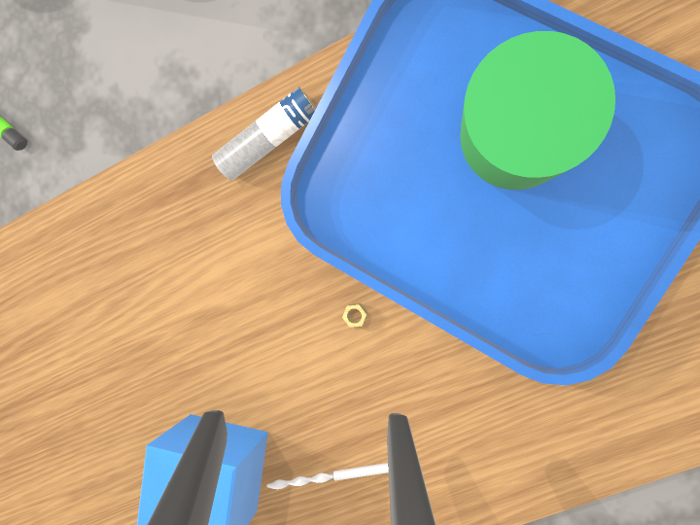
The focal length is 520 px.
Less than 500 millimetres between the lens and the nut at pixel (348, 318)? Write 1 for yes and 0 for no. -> 1
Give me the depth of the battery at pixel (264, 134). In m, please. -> The battery at pixel (264, 134) sits about 0.226 metres away.
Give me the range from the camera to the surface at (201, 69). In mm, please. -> I'd estimate 247 millimetres.
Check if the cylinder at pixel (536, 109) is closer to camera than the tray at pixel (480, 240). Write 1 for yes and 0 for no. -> 1
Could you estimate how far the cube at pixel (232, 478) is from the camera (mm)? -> The cube at pixel (232, 478) sits about 210 millimetres away.
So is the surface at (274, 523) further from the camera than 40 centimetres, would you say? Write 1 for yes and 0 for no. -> 0
